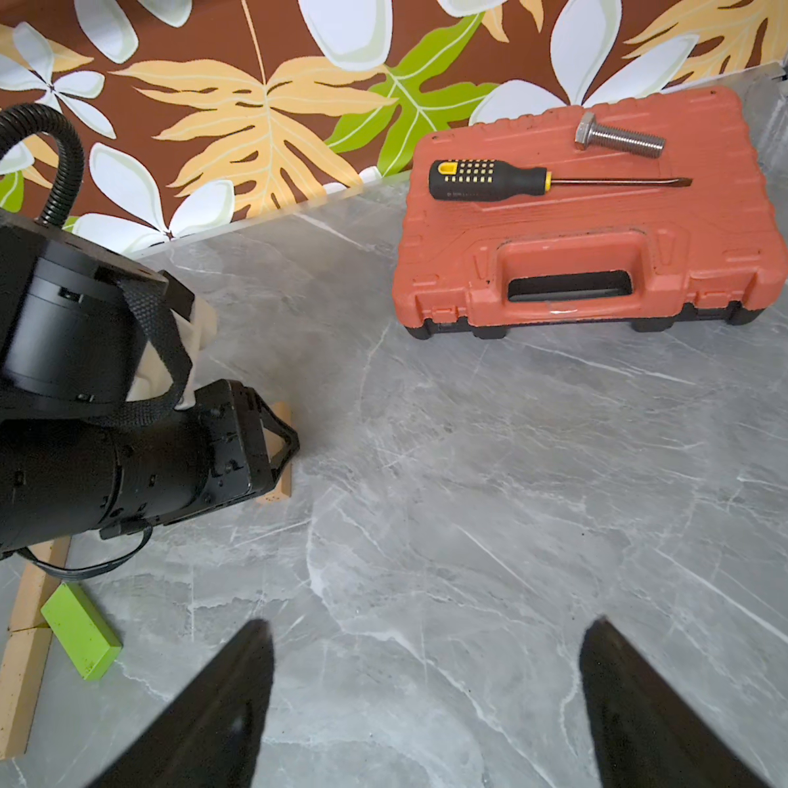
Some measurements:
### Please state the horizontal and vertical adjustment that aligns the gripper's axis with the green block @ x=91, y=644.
Left: 242 millimeters; down: 208 millimeters

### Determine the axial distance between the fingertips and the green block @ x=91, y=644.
146 millimeters

